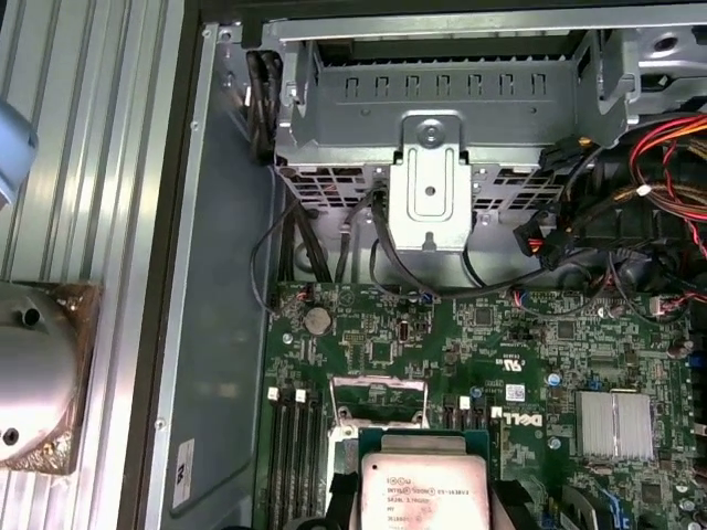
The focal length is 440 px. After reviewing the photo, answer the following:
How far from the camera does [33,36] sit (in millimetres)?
243

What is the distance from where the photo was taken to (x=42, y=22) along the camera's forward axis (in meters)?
0.244

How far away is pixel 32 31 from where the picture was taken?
24.4cm

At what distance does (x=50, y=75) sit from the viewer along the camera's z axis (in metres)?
0.237

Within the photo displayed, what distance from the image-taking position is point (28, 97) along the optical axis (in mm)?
238

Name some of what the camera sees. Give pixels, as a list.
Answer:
- cpu [418,493]
- metal drive cage [430,109]
